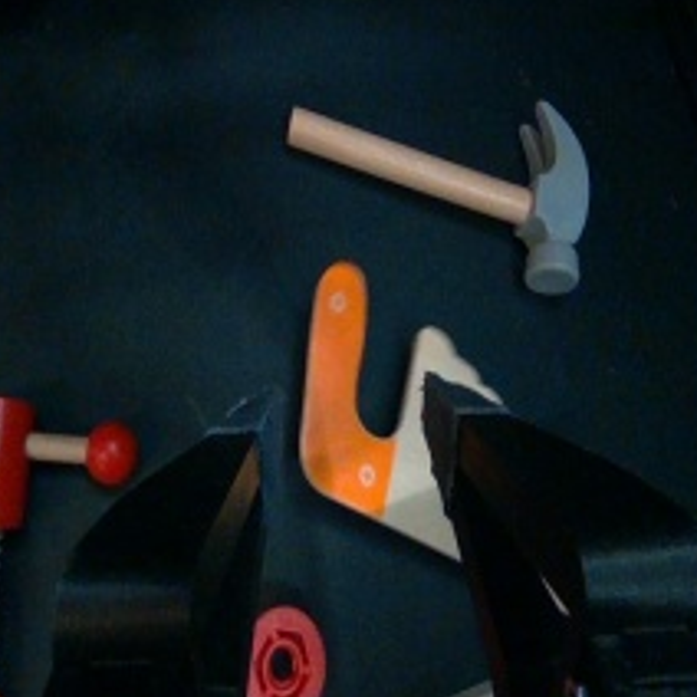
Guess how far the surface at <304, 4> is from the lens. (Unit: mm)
284 mm

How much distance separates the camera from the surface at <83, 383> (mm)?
220 mm

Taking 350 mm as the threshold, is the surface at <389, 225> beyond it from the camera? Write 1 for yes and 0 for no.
0

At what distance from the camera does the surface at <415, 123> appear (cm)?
28.5 cm

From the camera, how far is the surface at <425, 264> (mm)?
270 mm

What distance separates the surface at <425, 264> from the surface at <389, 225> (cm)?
2.4 cm

